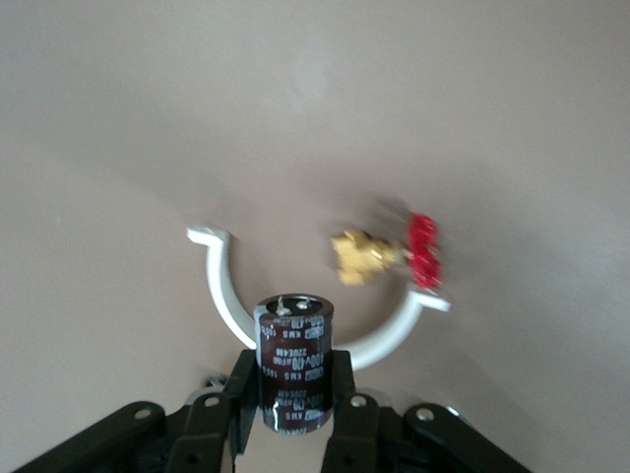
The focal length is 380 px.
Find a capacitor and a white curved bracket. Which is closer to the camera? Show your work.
Capacitor: at (293, 322), depth ≈ 13.3 cm
White curved bracket: at (370, 349), depth ≈ 29.5 cm
Comparison: 13.3 < 29.5
Closer: capacitor
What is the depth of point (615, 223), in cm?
26.6
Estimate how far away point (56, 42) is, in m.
0.29
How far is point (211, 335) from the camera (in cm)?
33.5
